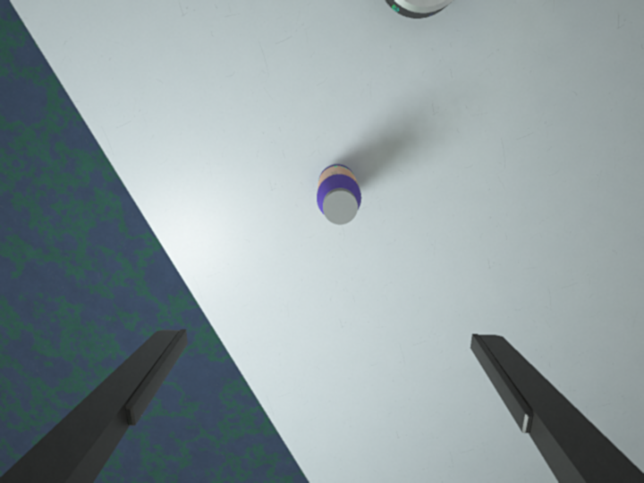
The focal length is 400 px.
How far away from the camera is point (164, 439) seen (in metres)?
1.658

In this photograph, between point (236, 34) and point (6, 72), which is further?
point (6, 72)

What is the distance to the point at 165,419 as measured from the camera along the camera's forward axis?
64.02 inches

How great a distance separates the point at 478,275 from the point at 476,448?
0.275 metres

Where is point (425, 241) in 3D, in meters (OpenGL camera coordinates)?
(0.125, -0.001, -0.482)

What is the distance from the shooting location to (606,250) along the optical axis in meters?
0.483

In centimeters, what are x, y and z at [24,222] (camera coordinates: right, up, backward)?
(-102.3, 6.6, -136.8)

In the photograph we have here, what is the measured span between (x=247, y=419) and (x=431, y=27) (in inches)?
62.76

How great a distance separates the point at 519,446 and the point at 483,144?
0.441m

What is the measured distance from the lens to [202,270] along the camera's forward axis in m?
0.497

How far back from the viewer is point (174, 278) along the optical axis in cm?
142.8

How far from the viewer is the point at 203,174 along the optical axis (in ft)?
1.508

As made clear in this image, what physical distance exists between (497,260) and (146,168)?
0.433 metres

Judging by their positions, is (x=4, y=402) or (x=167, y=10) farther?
(x=4, y=402)

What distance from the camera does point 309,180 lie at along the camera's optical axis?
0.460m

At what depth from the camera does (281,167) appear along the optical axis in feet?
1.496

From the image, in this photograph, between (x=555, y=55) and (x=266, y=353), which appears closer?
(x=555, y=55)
